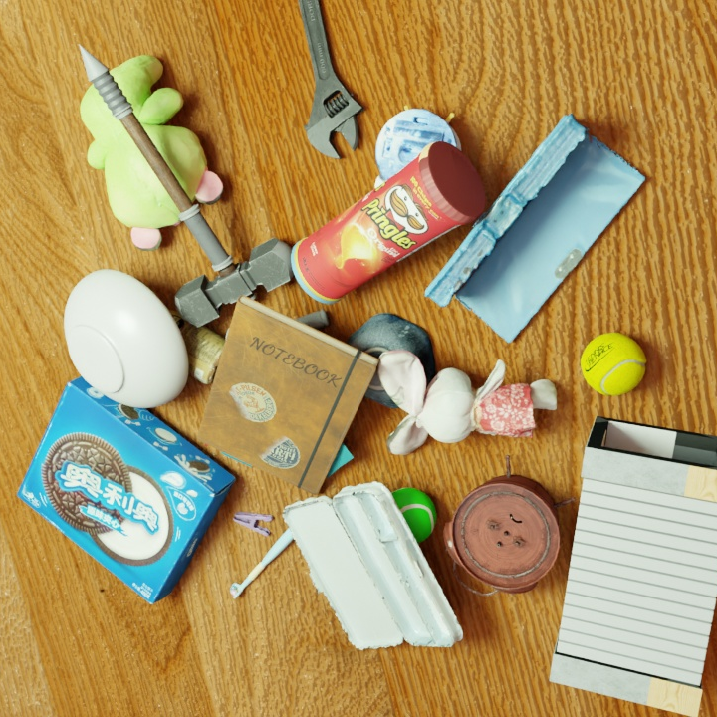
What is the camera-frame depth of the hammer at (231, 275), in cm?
100.2
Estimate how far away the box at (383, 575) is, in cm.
105.7
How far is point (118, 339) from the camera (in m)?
1.032
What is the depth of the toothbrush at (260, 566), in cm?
113.9
